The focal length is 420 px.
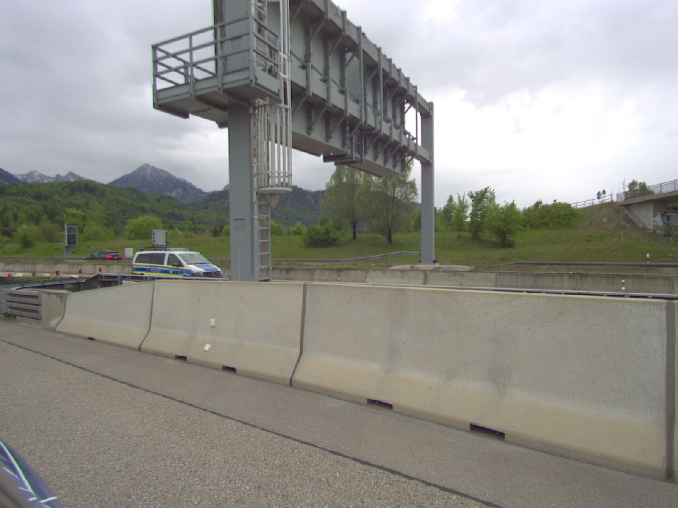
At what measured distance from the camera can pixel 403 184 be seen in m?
49.0

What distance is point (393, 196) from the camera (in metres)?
51.8

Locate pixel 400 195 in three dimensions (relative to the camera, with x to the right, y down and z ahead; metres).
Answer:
(7.20, -6.67, 49.00)

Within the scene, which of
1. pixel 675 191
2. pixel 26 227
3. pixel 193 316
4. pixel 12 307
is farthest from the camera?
pixel 26 227

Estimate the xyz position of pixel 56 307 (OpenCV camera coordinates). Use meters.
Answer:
(-6.31, 1.16, 9.61)

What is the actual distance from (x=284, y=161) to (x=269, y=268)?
238 cm

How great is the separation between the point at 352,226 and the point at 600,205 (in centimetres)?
3524

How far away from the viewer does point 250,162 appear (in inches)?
373

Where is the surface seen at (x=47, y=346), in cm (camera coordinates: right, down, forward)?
(-516, 158, 763)

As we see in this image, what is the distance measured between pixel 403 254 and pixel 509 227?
529 inches

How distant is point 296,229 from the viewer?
72240 millimetres

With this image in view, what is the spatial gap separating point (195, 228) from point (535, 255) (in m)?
49.8

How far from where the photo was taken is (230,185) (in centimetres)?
972

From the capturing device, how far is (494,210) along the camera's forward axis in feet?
163

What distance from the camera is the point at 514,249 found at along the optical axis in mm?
45353

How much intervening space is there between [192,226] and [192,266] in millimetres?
49038

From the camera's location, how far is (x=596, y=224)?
5433cm

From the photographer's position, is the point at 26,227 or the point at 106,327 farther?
the point at 26,227

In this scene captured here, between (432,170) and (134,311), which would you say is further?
(432,170)

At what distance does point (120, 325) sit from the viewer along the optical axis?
771 cm

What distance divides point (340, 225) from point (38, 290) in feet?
164

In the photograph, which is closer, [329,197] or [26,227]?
[329,197]

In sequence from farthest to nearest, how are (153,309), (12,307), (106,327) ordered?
(12,307)
(106,327)
(153,309)
